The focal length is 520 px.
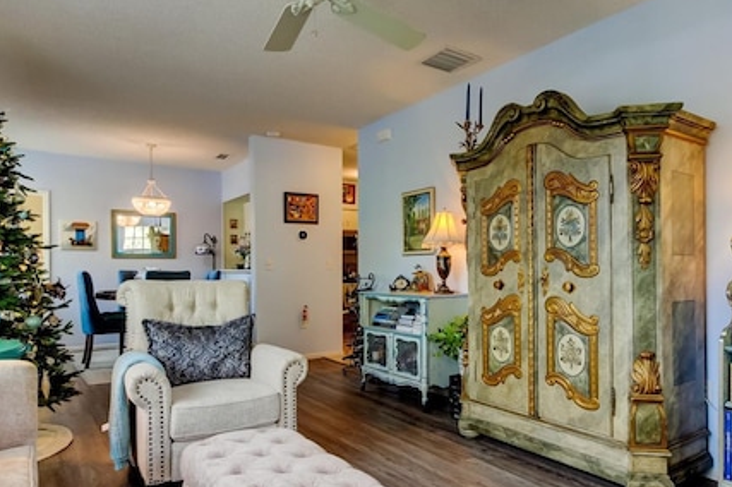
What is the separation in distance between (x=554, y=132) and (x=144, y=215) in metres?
6.08

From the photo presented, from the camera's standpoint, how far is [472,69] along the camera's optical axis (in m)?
4.07

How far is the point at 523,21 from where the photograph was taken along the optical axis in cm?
323

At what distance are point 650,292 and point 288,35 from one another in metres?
2.16

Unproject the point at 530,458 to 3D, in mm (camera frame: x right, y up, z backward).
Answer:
(972, -1266, -2930)

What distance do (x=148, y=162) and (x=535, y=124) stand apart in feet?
20.8

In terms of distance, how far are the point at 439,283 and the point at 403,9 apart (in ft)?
7.26

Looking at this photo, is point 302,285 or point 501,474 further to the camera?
point 302,285

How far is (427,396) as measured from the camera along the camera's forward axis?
413 centimetres

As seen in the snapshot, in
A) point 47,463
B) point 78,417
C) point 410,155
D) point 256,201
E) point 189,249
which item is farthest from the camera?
point 189,249

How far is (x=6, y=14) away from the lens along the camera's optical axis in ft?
11.0

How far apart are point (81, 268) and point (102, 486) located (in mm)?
5350

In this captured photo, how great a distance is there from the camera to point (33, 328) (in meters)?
3.56

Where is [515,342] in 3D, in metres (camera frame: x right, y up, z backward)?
(0.91, -0.60, -3.06)

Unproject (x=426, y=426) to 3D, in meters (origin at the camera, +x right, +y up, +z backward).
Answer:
(0.43, -1.30, -3.61)

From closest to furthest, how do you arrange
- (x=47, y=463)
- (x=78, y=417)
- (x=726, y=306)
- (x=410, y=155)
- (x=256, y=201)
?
1. (x=726, y=306)
2. (x=47, y=463)
3. (x=78, y=417)
4. (x=410, y=155)
5. (x=256, y=201)

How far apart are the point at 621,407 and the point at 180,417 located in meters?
2.14

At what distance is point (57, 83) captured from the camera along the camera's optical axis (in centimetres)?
454

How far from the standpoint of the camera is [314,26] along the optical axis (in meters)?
3.37

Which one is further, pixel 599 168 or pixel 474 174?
pixel 474 174

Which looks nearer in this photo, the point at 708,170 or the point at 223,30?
the point at 708,170

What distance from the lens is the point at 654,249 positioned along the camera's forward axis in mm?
2430

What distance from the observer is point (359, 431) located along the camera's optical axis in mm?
3521
